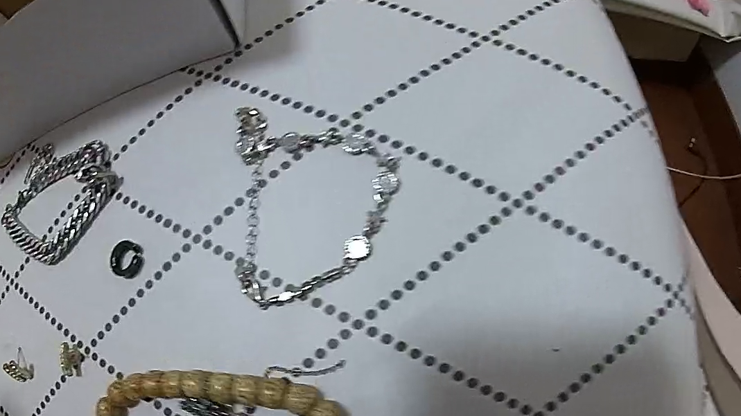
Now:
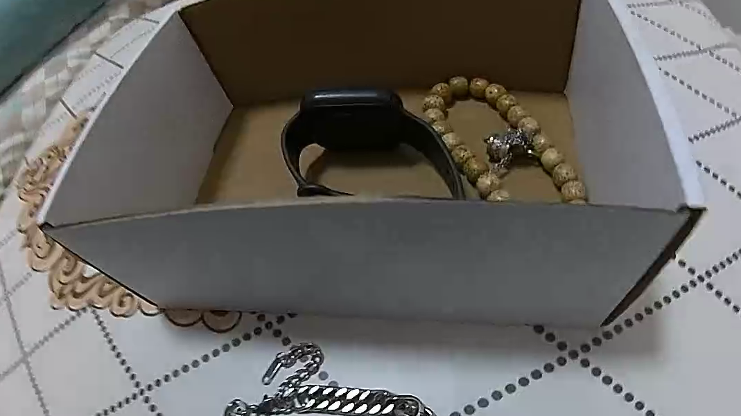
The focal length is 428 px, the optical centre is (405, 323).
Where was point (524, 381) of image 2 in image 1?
[170, 106]
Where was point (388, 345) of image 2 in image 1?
[89, 122]
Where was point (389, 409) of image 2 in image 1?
[84, 157]
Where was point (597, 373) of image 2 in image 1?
[226, 81]
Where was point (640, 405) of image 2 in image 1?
[264, 93]
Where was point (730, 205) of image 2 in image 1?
out of view
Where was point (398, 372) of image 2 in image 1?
[93, 135]
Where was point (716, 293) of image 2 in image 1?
out of view
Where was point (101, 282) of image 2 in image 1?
out of view
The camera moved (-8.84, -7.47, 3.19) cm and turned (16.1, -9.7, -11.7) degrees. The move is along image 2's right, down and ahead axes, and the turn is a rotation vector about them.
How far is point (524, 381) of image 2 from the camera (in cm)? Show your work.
Same point in image 1: (170, 106)
Lens distortion: too large to triangulate
Estimated depth ≈ 13.1 cm
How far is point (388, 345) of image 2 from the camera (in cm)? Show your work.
Same point in image 1: (89, 122)
Lens distortion: too large to triangulate
Estimated depth ≈ 14.1 cm
